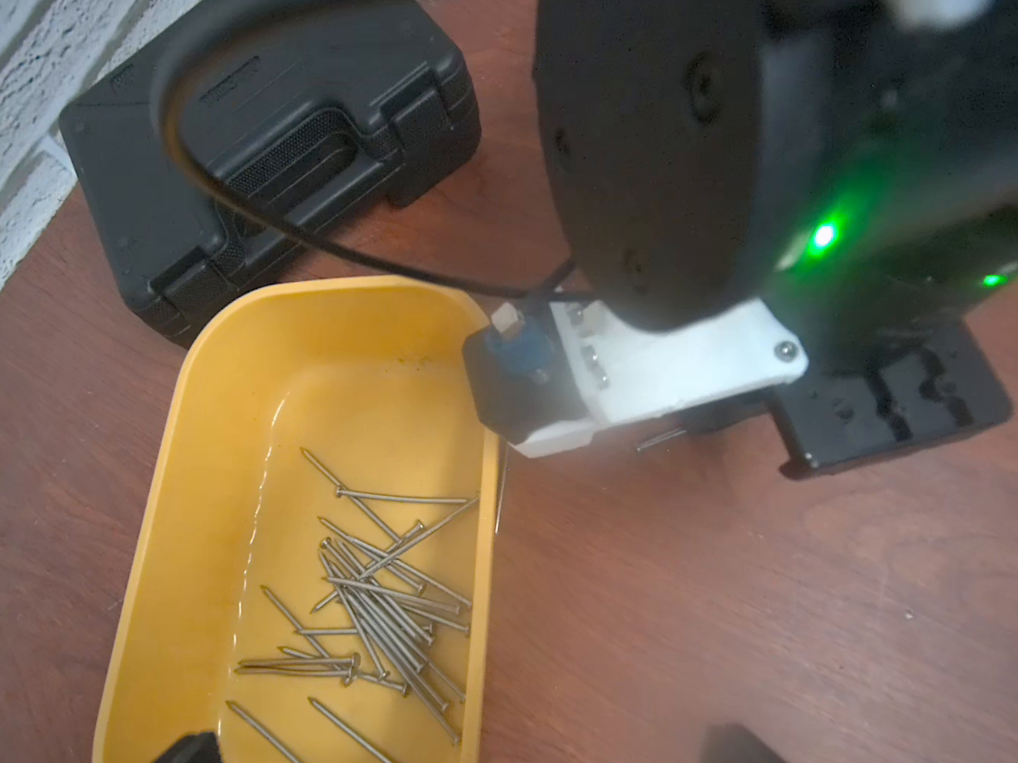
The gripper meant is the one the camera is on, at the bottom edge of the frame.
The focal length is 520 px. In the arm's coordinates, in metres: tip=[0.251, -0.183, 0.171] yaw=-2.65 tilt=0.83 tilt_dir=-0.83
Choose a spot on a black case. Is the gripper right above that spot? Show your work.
Black case: pixel (336, 114)
Spot straight below the gripper: (554, 681)
Error right in the image ≈ -0.100 m
Error up in the image ≈ 0.283 m
Image right, in the arm's axes = (cos(yaw), sin(yaw)) = (cos(-2.65), sin(-2.65)) = (-0.882, -0.472)
Image up, in the arm's axes = (-sin(yaw), cos(yaw)) = (0.472, -0.882)
Move = error right · image right + error up · image up = -0.100 · (-0.882, -0.472) + 0.283 · (0.472, -0.882) = (0.222, -0.202) m
New position = tip + move = (0.251, -0.183) + (0.222, -0.202) = (0.473, -0.385) m
Distance to move = √(0.222² + (-0.202)²) = 0.300 m
Lined up (within 0.02 m)? 0.300 ≥ 0.02, so no
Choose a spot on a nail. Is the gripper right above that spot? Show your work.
Nail: pixel (234, 706)
Spot straight below the gripper: (554, 681)
Error right in the image ≈ -0.169 m
Error up in the image ≈ -0.014 m
Image right, in the arm's axes = (cos(yaw), sin(yaw)) = (cos(-2.65), sin(-2.65)) = (-0.882, -0.472)
Image up, in the arm's axes = (-sin(yaw), cos(yaw)) = (0.472, -0.882)
Move = error right · image right + error up · image up = -0.169 · (-0.882, -0.472) + (-0.014) · (0.472, -0.882) = (0.142, 0.092) m
New position = tip + move = (0.251, -0.183) + (0.142, 0.092) = (0.393, -0.091) m
Distance to move = √(0.142² + 0.092²) = 0.169 m
Lined up (within 0.02 m)? 0.169 ≥ 0.02, so no
